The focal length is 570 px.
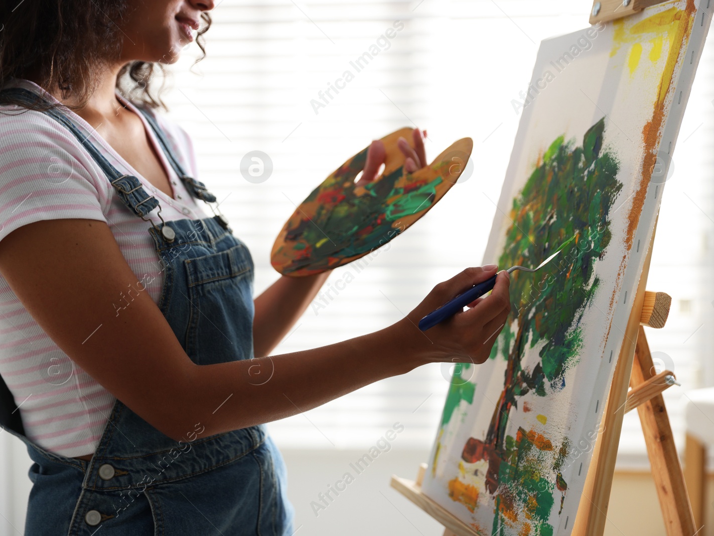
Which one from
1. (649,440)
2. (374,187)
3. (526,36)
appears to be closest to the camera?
(649,440)

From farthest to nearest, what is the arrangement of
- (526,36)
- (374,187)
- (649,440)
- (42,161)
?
(526,36), (374,187), (649,440), (42,161)

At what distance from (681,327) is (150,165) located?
1.58m

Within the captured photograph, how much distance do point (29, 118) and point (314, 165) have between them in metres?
1.11

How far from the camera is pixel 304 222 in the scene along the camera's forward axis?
1.02m

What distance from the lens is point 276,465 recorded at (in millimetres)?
908

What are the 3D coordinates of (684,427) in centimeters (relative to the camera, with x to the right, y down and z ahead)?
(96, 47, 166)

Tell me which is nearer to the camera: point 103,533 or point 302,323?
point 103,533

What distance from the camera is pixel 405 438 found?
69.8 inches

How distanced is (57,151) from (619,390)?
0.72 meters

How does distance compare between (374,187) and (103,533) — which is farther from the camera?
(374,187)

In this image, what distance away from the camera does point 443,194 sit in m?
0.81

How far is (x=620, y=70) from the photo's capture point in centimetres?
76

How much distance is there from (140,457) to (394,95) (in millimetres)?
1293

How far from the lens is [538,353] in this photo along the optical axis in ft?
2.58

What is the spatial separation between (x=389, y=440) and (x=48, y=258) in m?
1.37

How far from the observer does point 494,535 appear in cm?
79

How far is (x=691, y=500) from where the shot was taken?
1.62 meters

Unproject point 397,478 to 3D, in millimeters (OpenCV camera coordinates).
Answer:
(75, 394, 1058)

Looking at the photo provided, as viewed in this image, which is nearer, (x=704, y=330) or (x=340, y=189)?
(x=340, y=189)

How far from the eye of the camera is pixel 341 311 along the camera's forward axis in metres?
1.76

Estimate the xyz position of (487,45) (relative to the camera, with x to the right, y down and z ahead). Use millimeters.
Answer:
(381, -650, 1652)

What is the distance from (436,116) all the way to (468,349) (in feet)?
3.86
